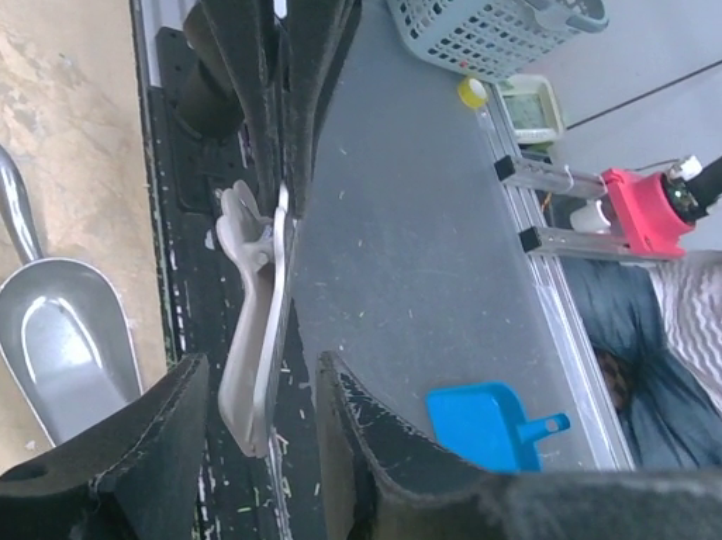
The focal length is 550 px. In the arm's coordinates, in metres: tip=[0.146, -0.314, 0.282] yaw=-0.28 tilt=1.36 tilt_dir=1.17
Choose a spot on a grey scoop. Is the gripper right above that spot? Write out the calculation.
Grey scoop: at (61, 326)
Spot straight below the gripper: (261, 363)
Offset right in the image ≈ -0.021 m
Offset up in the image ≈ 0.098 m
Image right, in the arm's axes = (cos(yaw), sin(yaw)) = (cos(-0.28), sin(-0.28)) = (0.961, -0.276)
Image up, in the arm's axes = (-sin(yaw), cos(yaw)) = (0.276, 0.961)
Move = offset right × image right + offset up × image up = -0.021 × (0.961, -0.276) + 0.098 × (0.276, 0.961) = (0.007, 0.100) m
Goal = tip + move = (0.146, -0.314) + (0.007, 0.100) = (0.153, -0.214) m
Distance to move = √(0.007² + 0.100²) = 0.100 m
Lined up (within 0.02 m)? 0.100 ≥ 0.02, so no
